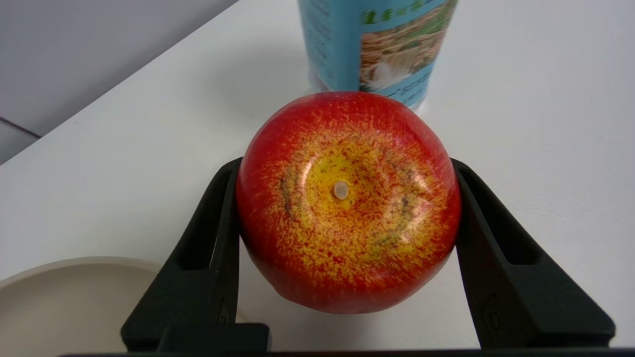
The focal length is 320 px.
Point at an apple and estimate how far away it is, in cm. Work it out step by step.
Pixel: (349, 196)
Opposite edges: (236, 202), (460, 202)
Size in the image = 460 − 236 = 224 px
Actual size ≈ 6.5 cm
Distance from the camera = focal length × actual size ÷ size in the image = 320 × 6.5 ÷ 224 = 9.3 cm
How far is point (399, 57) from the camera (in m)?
0.126
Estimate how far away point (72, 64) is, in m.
0.194
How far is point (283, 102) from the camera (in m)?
0.207
